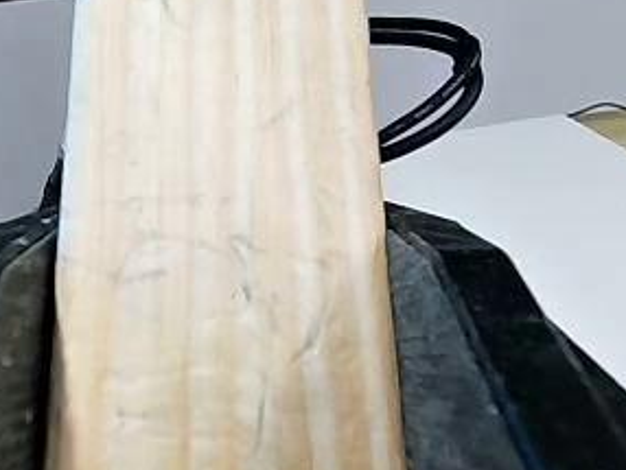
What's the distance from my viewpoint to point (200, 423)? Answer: 7.4 cm.
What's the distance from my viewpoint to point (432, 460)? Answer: 7.1 cm.
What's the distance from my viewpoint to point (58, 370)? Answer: 7.4 cm.
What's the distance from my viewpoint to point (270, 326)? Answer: 7.9 cm.
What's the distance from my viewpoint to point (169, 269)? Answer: 7.9 cm.
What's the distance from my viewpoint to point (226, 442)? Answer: 7.4 cm.
